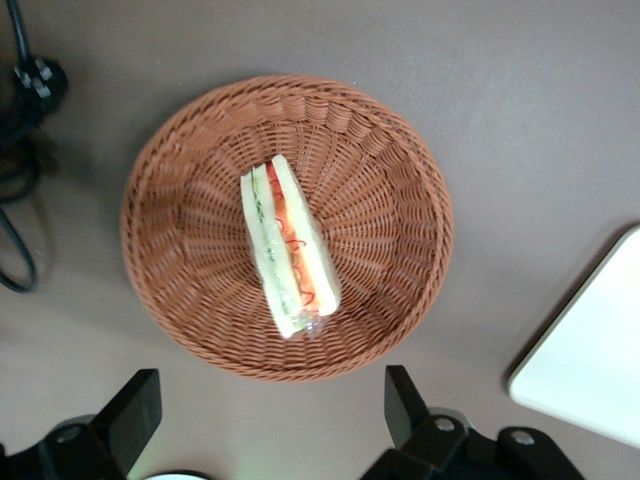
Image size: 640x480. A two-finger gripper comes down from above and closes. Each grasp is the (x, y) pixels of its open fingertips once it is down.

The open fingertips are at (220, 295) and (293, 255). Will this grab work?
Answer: No

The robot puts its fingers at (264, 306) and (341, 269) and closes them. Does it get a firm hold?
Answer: Yes

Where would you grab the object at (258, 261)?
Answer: [[259, 297], [335, 258]]

